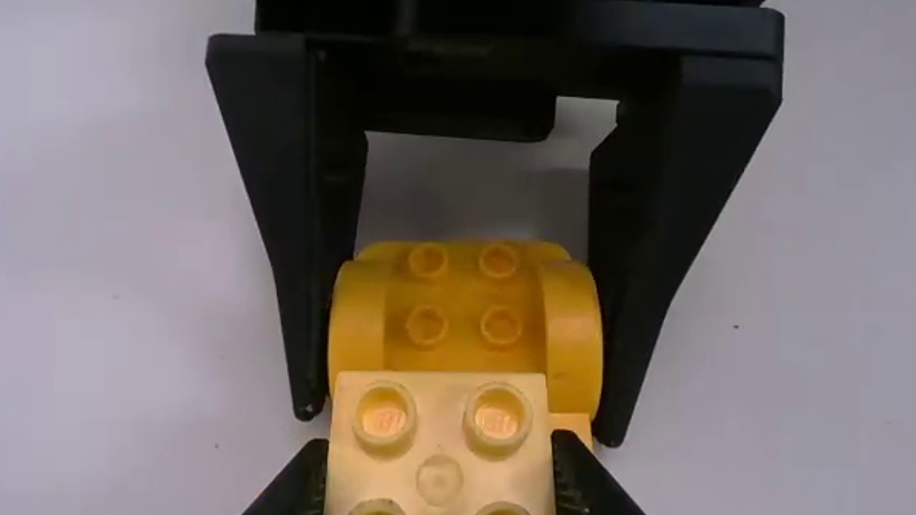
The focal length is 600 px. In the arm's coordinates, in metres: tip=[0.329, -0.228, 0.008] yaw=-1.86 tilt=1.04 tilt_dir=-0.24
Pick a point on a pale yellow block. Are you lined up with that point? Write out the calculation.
Pale yellow block: at (440, 481)
Where the gripper would land if it went straight down: (440, 469)
Error right in the picture ~ 0.000 m
Error up in the picture ~ -0.004 m
Picture right, in the arm's axes = (cos(yaw), sin(yaw)) = (cos(-1.86), sin(-1.86)) = (-0.285, -0.958)
Picture up, in the arm's axes = (-sin(yaw), cos(yaw)) = (0.958, -0.285)
Move = error right * picture right + error up * picture up = 0.000 * (-0.285, -0.958) + (-0.004) * (0.958, -0.285) = (-0.004, 0.001) m
Goal = tip + move = (0.329, -0.228) + (-0.004, 0.001) = (0.325, -0.227) m
Distance to move = sqrt((-0.004)**2 + 0.001**2) = 0.004 m
Lined up (within 0.02 m)? 0.004 < 0.02, so yes
